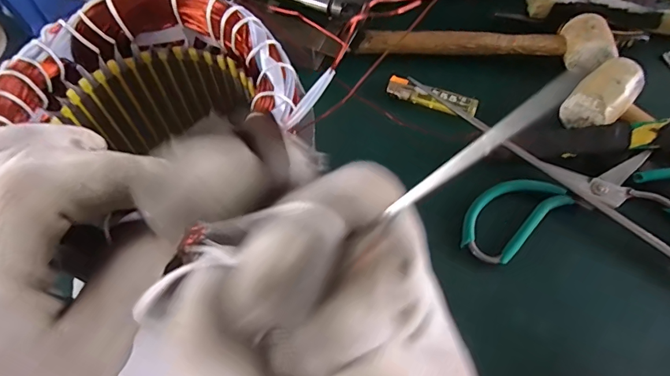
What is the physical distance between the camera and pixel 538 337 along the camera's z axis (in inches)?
12.35

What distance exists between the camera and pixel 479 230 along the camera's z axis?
13.60 inches

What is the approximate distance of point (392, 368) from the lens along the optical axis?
0.311ft

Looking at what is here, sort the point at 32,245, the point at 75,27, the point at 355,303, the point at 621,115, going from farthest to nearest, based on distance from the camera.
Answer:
1. the point at 621,115
2. the point at 75,27
3. the point at 32,245
4. the point at 355,303

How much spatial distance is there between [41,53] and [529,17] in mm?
435

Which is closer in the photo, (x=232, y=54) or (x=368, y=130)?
(x=232, y=54)

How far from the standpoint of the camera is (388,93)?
0.413 m

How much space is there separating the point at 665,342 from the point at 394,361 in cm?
33.3

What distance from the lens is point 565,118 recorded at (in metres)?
0.389

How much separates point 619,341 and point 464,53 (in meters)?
0.285

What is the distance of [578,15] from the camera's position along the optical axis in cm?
41.9

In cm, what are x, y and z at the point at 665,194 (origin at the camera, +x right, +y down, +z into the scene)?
(27.0, 0.5, 34.8)

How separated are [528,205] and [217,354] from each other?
320 millimetres

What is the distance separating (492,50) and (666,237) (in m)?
0.224

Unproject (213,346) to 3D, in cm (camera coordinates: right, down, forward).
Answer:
(-2.7, 3.6, 9.5)

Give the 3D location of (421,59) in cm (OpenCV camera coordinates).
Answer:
(8.8, -13.1, 43.2)

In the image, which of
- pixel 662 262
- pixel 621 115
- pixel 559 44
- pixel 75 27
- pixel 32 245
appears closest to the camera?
pixel 32 245

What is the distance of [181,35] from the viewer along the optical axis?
24.1 cm

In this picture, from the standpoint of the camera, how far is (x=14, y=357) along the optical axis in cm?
13.4

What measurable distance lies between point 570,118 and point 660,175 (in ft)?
0.274

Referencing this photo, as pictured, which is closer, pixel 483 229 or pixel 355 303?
pixel 355 303

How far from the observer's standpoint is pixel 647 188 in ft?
1.158

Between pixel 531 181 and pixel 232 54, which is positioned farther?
pixel 531 181
